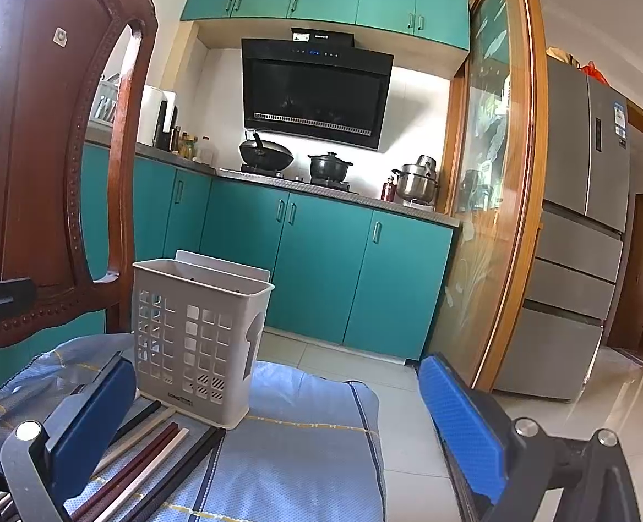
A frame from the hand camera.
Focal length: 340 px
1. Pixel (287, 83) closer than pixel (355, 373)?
No
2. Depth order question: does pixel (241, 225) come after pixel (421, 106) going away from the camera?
No
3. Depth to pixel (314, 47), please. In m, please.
That's 1.66 m.
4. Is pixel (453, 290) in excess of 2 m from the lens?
No
